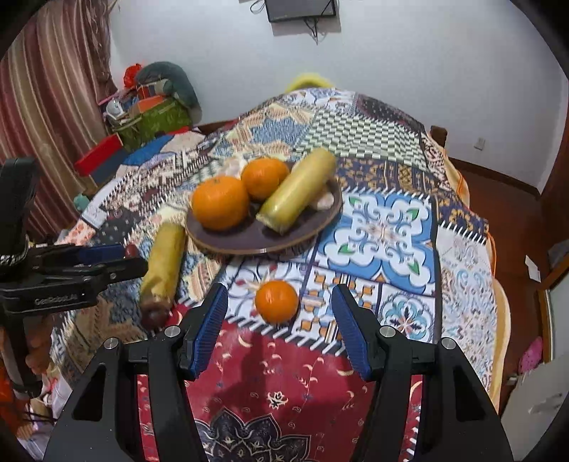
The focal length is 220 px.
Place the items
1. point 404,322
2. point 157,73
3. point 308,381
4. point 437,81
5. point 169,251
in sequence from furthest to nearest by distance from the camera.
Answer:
point 157,73
point 437,81
point 169,251
point 404,322
point 308,381

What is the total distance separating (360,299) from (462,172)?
1.71m

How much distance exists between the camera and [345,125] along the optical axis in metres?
0.45

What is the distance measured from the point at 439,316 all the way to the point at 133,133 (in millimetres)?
1871

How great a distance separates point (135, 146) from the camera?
135.8cm

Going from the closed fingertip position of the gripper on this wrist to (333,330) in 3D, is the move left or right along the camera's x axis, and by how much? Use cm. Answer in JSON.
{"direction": "right", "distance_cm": 4.3}

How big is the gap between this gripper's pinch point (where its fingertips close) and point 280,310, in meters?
0.04

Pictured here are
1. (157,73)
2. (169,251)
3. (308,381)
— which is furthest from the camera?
(157,73)

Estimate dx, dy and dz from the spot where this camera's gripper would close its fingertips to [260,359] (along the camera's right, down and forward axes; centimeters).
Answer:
(-1.5, 5.8, 2.0)

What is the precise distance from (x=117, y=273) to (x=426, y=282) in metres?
0.28

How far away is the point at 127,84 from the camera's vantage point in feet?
4.15

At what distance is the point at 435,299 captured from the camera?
0.17m

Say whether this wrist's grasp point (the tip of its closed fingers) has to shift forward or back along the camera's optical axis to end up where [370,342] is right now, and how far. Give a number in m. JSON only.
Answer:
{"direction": "back", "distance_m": 0.061}

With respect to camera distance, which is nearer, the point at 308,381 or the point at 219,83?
the point at 308,381

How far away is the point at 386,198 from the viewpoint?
0.795ft

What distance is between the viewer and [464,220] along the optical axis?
0.21m

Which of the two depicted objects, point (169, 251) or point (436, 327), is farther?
point (169, 251)

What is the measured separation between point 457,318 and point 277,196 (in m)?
0.23

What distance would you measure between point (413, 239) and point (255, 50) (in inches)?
58.42

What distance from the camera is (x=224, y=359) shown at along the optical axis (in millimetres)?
150

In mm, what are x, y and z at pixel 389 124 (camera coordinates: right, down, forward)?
(268, -268, 433)

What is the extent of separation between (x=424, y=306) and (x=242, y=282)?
0.18m

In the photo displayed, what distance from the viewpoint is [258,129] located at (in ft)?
1.53

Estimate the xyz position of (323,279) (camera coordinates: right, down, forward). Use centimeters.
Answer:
(3.9, 3.8, 18.9)

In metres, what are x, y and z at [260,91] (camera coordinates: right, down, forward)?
(-0.122, -0.993, 1.273)

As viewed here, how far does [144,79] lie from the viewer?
115.3 cm
